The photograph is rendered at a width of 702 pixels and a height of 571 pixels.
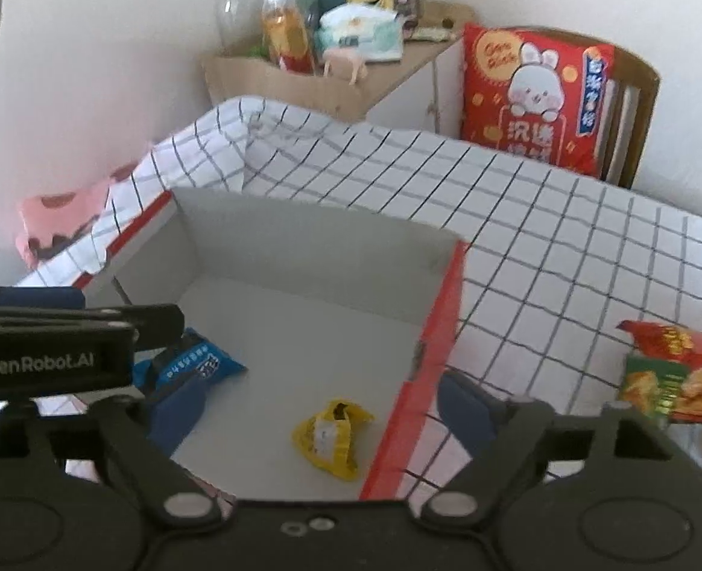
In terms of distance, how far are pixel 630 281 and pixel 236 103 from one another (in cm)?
57.9

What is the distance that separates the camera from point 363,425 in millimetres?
322

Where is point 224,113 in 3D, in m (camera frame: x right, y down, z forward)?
(-0.189, -0.257, 0.621)

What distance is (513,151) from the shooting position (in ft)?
3.15

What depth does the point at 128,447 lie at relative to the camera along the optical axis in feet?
0.22

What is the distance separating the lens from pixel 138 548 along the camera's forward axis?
1.77 inches

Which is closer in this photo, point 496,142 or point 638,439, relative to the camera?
point 638,439

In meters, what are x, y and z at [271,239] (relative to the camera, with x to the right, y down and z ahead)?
(-0.070, -0.040, 0.390)

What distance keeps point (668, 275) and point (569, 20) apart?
2.552 ft

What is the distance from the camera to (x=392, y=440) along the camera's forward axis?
22.2 cm

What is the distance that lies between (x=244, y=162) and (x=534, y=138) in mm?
677

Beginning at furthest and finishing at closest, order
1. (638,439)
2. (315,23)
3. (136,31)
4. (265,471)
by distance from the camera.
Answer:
(315,23) → (136,31) → (265,471) → (638,439)

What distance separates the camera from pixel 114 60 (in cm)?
59.5

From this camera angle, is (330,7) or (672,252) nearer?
(672,252)

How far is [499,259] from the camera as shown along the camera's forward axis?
0.43 metres

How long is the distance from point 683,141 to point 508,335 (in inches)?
36.48

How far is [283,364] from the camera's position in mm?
373

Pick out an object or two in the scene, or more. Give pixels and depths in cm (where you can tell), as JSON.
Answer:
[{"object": "yellow snack packet", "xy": [330, 437], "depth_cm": 28.5}, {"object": "blue snack packet", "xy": [195, 364]}, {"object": "large red rabbit-print bag", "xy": [532, 102], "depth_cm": 88.0}]
